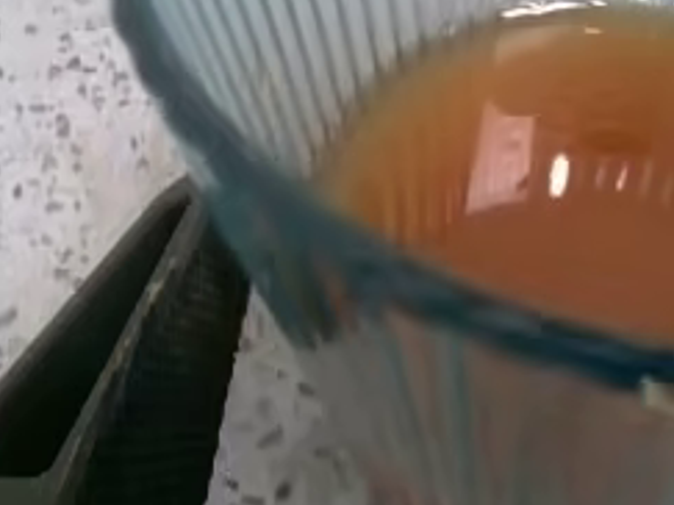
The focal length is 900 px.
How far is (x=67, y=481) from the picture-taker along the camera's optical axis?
80 mm

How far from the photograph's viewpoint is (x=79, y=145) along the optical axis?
0.18 metres

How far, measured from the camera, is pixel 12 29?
20.4 centimetres

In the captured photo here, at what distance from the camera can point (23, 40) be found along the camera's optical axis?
20.2 centimetres

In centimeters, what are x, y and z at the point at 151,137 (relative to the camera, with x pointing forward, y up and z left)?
(18.5, 2.3, 3.5)

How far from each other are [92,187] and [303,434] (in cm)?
6.5

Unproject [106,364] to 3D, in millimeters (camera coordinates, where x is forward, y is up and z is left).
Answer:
(91, -11, 21)

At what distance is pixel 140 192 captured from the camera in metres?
0.18

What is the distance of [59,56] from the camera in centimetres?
19.9

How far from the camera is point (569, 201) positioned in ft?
0.40

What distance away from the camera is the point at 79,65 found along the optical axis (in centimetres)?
19.7

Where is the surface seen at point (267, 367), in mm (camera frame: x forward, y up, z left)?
(156, -19, 11)

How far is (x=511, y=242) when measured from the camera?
0.12m
